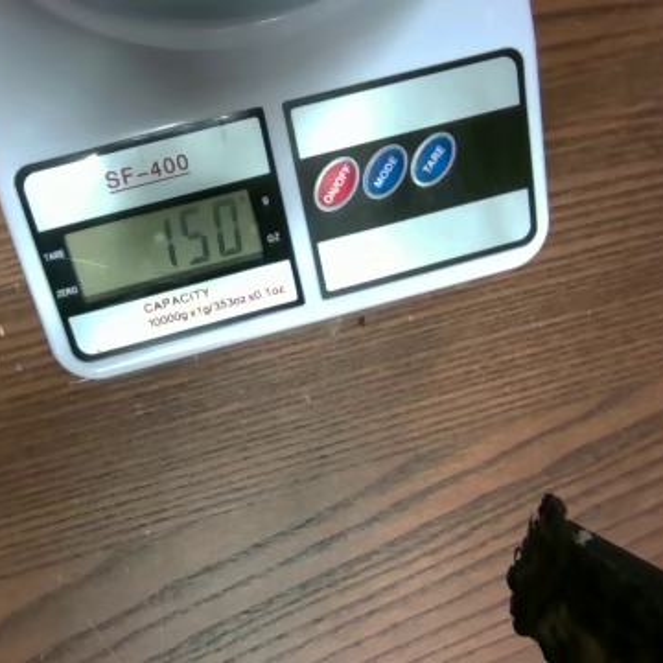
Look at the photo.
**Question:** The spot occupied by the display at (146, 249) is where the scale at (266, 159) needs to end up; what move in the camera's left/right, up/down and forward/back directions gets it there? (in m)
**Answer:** left by 0.033 meters / down by 0.024 meters / forward by 0.003 meters

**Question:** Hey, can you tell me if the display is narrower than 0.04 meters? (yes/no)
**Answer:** yes

